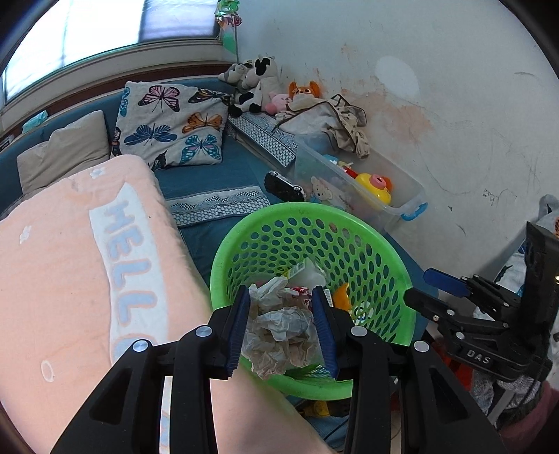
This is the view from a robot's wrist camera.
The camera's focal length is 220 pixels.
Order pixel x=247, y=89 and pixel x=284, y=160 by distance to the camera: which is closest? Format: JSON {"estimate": "pixel x=284, y=160"}
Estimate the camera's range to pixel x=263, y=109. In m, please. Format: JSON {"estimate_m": 0.955}
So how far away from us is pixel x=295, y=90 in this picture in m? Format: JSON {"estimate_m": 0.854}
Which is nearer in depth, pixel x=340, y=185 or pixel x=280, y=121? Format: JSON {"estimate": "pixel x=340, y=185"}
